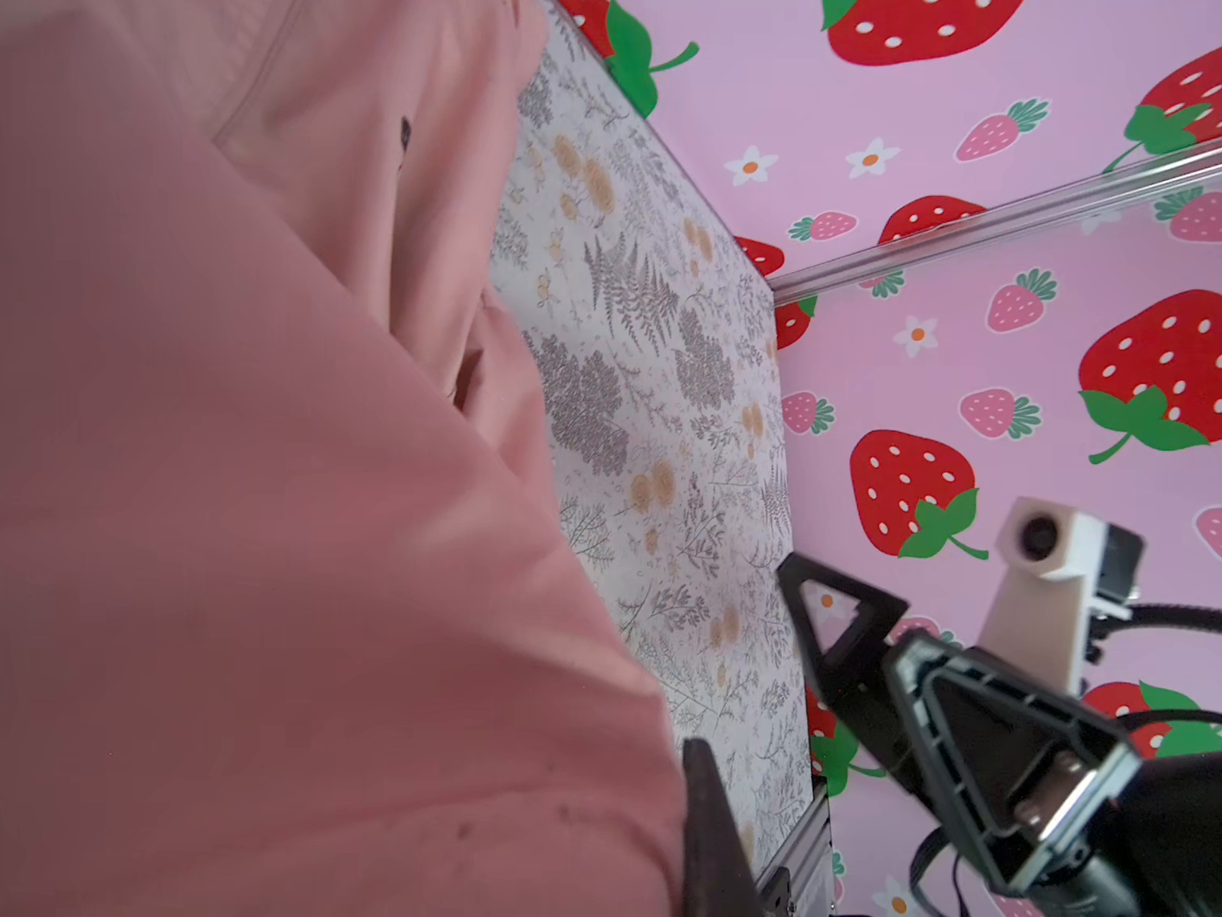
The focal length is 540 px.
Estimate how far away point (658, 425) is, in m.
0.474
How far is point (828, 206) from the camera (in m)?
0.719
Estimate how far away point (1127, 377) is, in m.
0.660
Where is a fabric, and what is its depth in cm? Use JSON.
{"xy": [633, 291], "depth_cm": 46.3}
